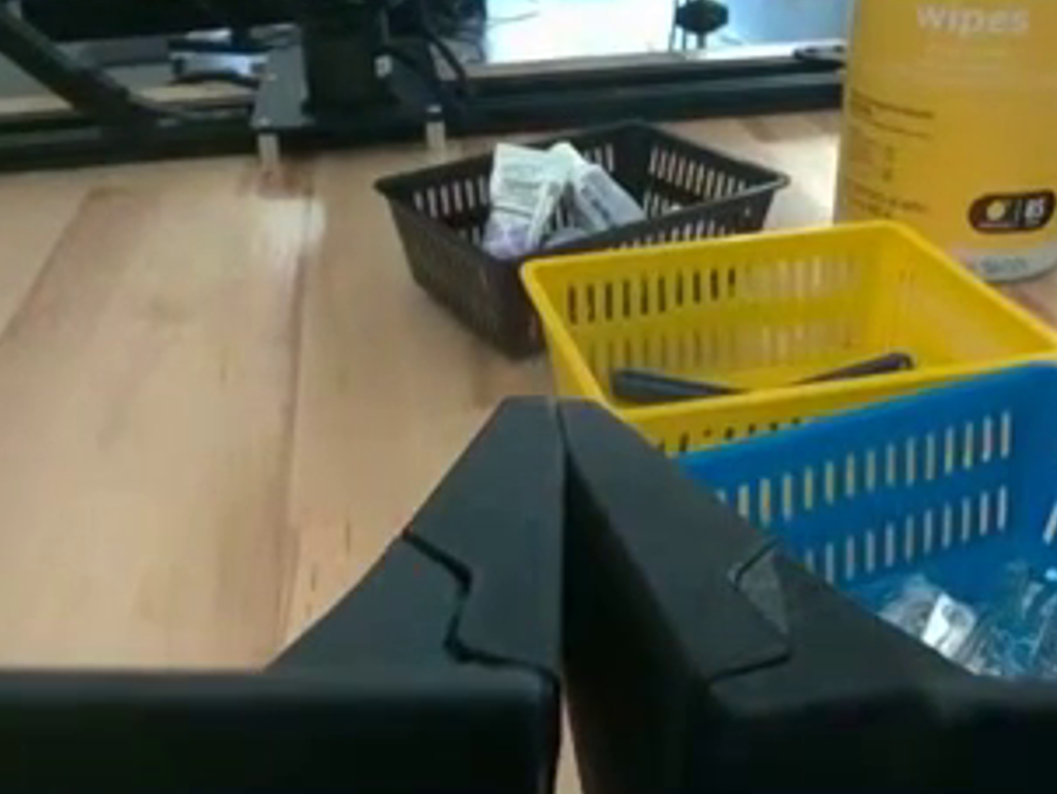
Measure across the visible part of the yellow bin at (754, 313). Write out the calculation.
Real span ≈ 15.7 cm
Edge pixels: (555, 363), (1017, 305)
Apparent span = sqrt((1017 - 555)^2 + (363 - 305)^2) = 466 px
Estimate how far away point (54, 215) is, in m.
0.654
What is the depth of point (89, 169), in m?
0.730
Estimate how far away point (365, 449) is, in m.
0.419
